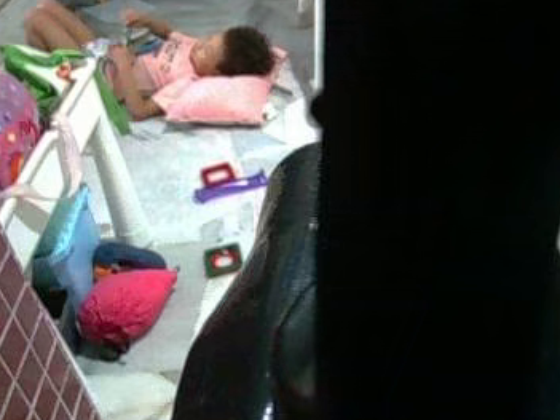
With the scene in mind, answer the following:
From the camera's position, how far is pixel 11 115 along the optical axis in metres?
0.91

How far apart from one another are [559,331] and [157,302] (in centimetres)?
110.4

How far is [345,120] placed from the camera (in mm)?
49

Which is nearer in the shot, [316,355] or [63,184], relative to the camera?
[316,355]

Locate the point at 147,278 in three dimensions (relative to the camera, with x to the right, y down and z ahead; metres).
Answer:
(-0.225, 0.116, 1.142)

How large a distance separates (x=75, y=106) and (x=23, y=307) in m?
0.41

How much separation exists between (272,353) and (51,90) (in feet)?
3.45

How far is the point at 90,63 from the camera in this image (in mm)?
1123

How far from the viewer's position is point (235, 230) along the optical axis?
4.255 ft

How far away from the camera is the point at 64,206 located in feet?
3.77

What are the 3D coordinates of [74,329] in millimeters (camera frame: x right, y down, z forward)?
(-336, 195, 1109)

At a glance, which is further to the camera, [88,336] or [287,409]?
[88,336]

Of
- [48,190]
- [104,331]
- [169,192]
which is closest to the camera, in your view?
[48,190]

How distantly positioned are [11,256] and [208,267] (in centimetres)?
51.1

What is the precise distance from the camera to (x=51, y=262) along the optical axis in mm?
1079

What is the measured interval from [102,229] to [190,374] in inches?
49.32

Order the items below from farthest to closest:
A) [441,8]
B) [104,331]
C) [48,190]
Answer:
[104,331] > [48,190] > [441,8]

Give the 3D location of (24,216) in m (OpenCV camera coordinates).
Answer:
(-0.330, 0.007, 0.871)

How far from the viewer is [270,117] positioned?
1598 millimetres

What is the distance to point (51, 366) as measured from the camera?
31.60 inches

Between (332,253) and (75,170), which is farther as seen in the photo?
(75,170)

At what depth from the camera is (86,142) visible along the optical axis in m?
1.08

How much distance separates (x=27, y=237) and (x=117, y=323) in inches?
10.36
